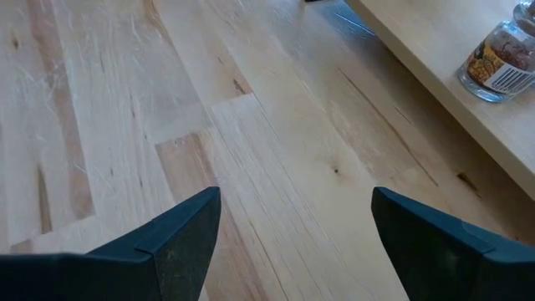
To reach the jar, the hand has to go right.
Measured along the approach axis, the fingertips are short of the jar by 8.6 cm.
